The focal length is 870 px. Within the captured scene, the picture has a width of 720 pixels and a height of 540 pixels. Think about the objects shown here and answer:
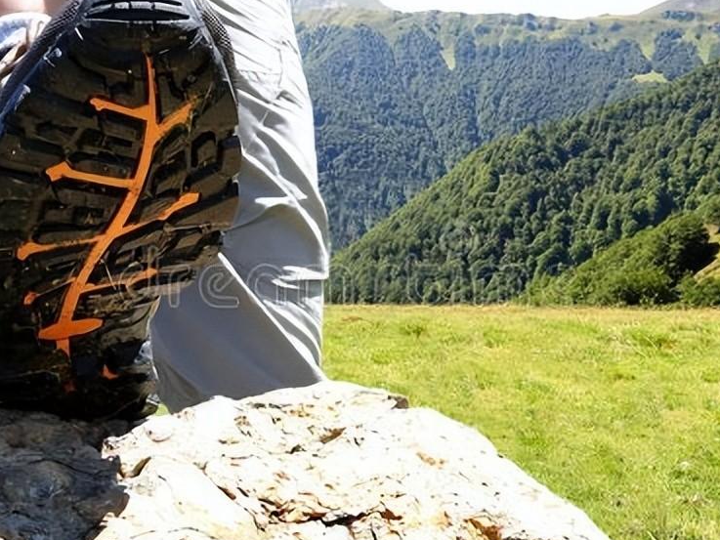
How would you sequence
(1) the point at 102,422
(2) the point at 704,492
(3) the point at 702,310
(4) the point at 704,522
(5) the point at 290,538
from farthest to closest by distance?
(3) the point at 702,310 → (2) the point at 704,492 → (4) the point at 704,522 → (1) the point at 102,422 → (5) the point at 290,538

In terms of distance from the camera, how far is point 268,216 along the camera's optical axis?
3.00 m

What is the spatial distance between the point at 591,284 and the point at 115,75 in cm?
7761

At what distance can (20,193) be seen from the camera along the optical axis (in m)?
1.59

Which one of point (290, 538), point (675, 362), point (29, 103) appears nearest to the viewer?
point (29, 103)

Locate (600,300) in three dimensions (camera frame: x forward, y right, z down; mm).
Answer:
(40967, 11327, 1428)

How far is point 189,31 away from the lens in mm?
1540

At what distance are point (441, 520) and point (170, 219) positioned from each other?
35.5 inches

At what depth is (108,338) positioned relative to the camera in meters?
2.11

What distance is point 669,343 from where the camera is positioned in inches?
573

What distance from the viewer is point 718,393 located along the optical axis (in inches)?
467

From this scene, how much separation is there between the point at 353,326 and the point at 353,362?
281 centimetres

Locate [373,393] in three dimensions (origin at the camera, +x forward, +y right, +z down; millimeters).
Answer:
(2557, 40, 362)

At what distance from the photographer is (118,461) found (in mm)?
2086

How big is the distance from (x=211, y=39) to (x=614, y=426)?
9289 millimetres

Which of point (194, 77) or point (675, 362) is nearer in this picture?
point (194, 77)

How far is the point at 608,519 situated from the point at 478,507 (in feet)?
15.8

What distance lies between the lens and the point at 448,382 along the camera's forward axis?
37.3ft

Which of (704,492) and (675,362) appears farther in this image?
(675,362)

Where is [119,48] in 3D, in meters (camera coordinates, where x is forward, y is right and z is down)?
(1.50, -0.42, -0.38)

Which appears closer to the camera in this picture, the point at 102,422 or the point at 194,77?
the point at 194,77

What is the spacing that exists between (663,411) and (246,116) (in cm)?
915

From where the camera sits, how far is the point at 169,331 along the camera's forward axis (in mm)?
2860
